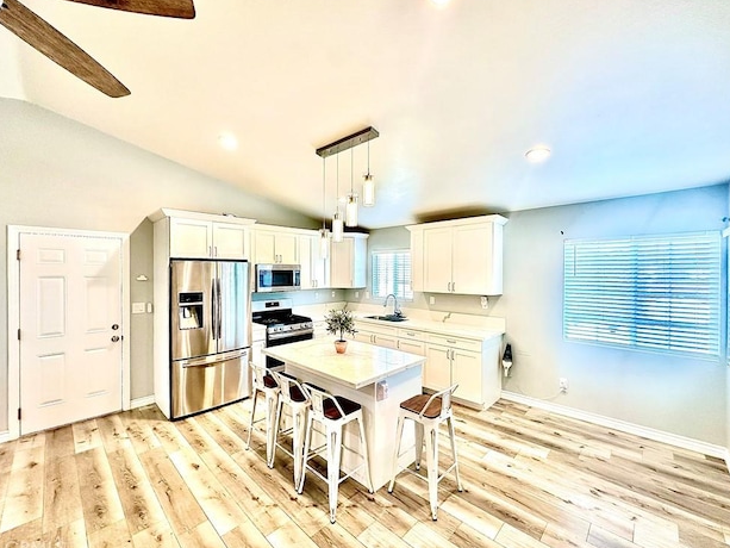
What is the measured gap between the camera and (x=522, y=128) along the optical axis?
236cm

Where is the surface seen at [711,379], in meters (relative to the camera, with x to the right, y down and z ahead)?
(3.19, 0.97, 2.95)

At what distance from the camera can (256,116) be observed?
2.69 meters

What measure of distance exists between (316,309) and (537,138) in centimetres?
419

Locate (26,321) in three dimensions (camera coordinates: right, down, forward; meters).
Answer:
(-3.50, 0.48, 3.17)

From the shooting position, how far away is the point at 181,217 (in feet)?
11.7

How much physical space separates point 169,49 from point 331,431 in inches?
112

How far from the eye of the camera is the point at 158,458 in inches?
111

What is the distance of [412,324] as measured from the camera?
4552 millimetres

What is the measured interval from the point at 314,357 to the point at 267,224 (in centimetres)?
282

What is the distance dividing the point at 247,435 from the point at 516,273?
3692mm

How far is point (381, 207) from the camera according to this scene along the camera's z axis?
4575mm

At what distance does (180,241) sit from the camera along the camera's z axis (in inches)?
140

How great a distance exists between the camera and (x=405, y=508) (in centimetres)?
225

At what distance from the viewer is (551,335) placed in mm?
3822

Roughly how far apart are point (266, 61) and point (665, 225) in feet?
12.7

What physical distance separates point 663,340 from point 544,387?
1280mm

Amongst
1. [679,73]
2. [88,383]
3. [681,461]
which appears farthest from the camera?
[88,383]

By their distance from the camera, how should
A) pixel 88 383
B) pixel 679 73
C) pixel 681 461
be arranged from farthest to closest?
pixel 88 383
pixel 681 461
pixel 679 73

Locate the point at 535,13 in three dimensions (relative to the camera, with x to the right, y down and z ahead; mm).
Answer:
(811, -1242, 1503)

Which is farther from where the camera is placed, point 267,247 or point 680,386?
point 267,247

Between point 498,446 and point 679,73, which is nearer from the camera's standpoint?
point 679,73

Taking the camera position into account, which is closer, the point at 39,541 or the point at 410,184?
the point at 39,541
